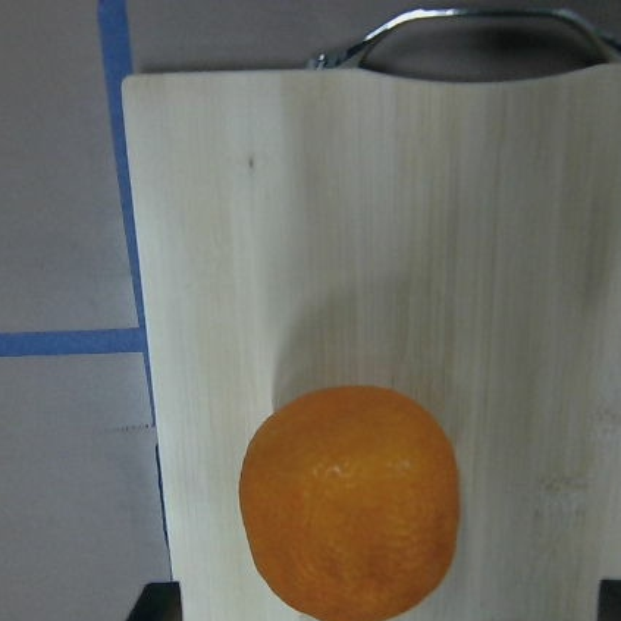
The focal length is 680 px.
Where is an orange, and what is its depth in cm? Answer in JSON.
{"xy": [348, 480], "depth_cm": 19.4}
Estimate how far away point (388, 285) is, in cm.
22.5
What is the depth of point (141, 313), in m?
0.25
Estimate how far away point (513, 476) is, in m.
0.25
